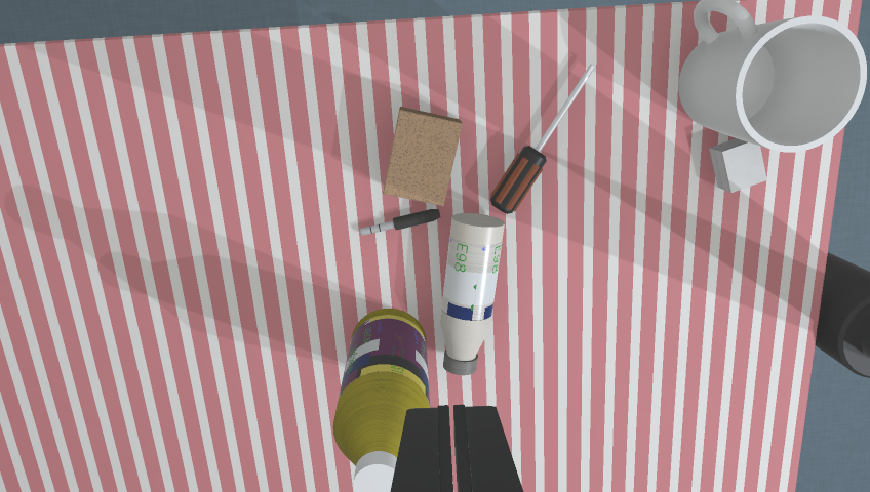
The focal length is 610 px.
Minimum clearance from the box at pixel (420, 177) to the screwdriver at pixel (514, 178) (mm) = 39
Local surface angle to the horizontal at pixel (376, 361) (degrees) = 90
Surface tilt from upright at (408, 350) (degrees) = 0
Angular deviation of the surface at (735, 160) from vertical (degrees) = 90
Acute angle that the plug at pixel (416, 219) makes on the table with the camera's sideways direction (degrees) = 13
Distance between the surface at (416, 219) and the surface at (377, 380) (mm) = 149
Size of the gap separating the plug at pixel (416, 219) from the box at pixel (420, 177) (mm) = 10
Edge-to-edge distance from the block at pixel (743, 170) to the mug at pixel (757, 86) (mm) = 8
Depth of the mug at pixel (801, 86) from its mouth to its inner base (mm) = 93
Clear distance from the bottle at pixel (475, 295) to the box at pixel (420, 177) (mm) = 15
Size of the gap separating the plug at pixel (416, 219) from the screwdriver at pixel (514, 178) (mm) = 44
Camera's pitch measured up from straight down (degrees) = 17
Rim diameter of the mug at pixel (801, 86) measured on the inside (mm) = 79
